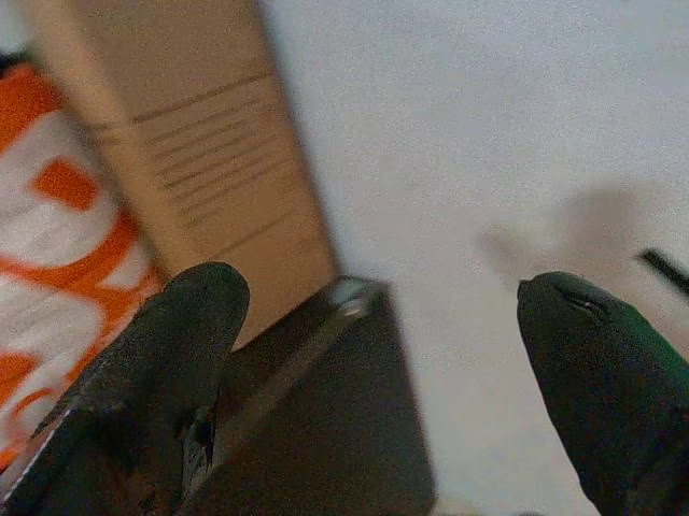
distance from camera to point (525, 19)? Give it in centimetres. It's about 33.0 centimetres away.
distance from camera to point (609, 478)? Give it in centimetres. It's about 6.8 centimetres away.
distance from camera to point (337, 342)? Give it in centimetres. It's about 53.9 centimetres away.
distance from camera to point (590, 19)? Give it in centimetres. It's about 30.6 centimetres away.
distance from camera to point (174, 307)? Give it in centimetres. It's about 7.4 centimetres away.
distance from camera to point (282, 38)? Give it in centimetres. It's about 47.3 centimetres away.
